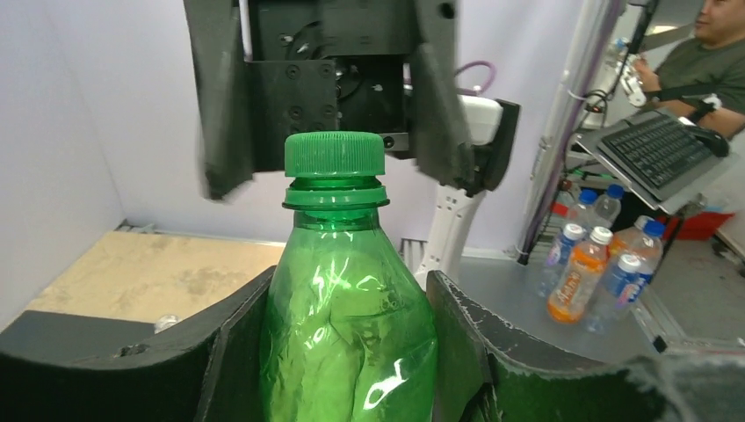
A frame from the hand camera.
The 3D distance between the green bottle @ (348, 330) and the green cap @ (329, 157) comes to 4.6 cm.
